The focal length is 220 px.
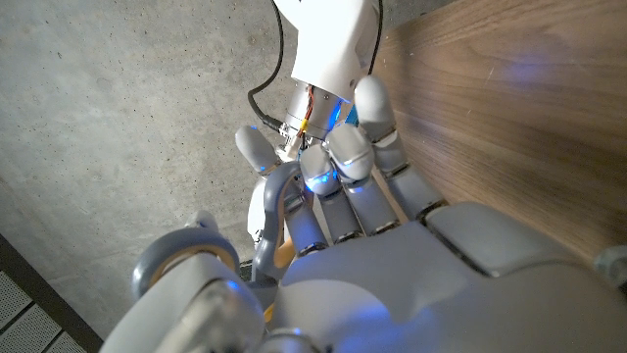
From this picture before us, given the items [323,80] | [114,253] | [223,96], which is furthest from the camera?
[114,253]

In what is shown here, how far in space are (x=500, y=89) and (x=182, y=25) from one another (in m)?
0.915

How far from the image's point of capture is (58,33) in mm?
720

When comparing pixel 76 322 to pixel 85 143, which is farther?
pixel 76 322

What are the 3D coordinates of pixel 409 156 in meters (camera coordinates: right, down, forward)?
(0.156, -0.036, 0.337)

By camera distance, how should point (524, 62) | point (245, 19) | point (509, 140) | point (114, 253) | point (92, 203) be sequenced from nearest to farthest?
point (524, 62) < point (509, 140) < point (245, 19) < point (92, 203) < point (114, 253)

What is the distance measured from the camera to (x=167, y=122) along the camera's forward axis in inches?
33.65

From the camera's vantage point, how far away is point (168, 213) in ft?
3.296

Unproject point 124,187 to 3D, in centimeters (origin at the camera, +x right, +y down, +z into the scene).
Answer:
(-78.8, 2.3, 93.8)

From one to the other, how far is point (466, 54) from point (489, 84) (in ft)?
0.115

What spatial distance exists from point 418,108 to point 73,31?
107.9 centimetres

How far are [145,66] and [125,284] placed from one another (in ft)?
3.330

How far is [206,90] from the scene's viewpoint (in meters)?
0.827

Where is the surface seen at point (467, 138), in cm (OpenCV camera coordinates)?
(15.6, -3.9, 21.4)

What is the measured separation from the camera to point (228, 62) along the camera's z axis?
2.619ft

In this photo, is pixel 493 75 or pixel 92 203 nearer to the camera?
pixel 493 75

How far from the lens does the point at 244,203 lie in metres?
1.024

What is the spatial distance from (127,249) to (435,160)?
1.339m

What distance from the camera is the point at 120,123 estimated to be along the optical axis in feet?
2.750

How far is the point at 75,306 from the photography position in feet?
3.820

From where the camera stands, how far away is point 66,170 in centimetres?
88.5

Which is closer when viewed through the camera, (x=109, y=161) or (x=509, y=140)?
(x=509, y=140)

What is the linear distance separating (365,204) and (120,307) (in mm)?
1640
